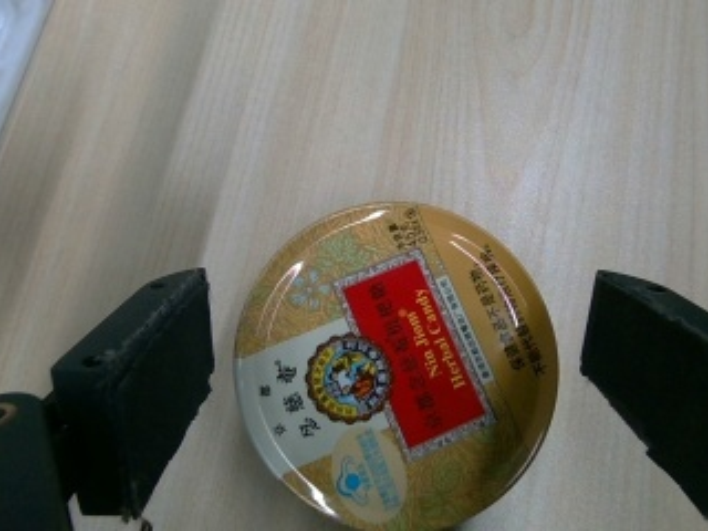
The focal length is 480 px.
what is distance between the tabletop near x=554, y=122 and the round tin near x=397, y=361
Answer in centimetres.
9.1

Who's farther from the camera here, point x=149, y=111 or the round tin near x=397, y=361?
point x=149, y=111

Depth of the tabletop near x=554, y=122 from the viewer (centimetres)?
14.3

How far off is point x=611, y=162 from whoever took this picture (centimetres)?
14.2

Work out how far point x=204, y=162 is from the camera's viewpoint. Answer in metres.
0.134

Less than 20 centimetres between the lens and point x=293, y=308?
yes

